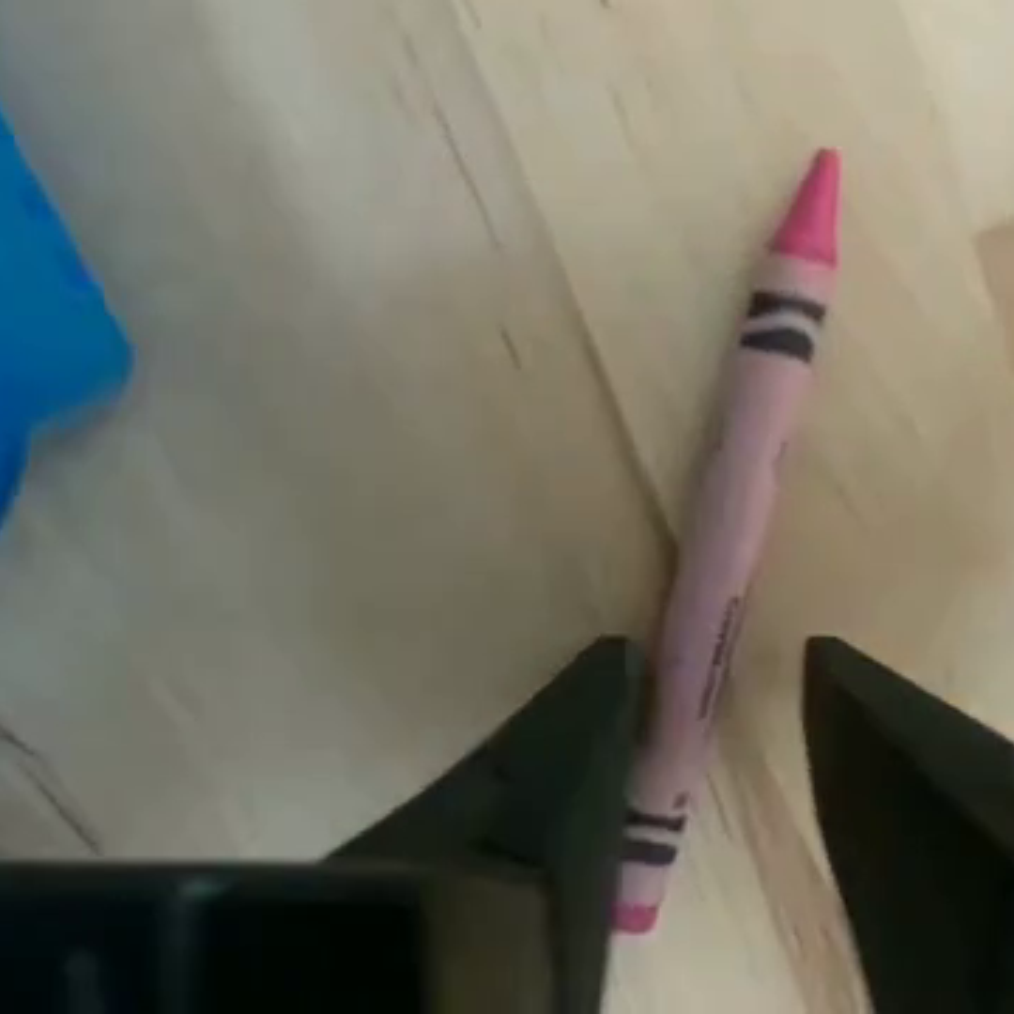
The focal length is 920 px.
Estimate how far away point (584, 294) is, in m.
0.100
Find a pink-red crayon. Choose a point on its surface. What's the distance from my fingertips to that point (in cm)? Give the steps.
Where the fingertips would meet: at (731, 667), depth ~ 10.9 cm
Pink-red crayon: at (778, 336), depth ~ 10.1 cm
Forward = object depth - fingertip depth = 10.1 - 10.9 = -0.8 cm
Right of the fingertips ~ 0.4 cm
Down from the fingertips ~ -3.8 cm
Straight-line distance = sqrt(forward**2 + right**2 + down**2) = sqrt((-0.8)**2 + 0.4**2 + (-3.8)**2) = 3.9 cm
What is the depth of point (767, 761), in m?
0.111
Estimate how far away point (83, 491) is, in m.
0.097
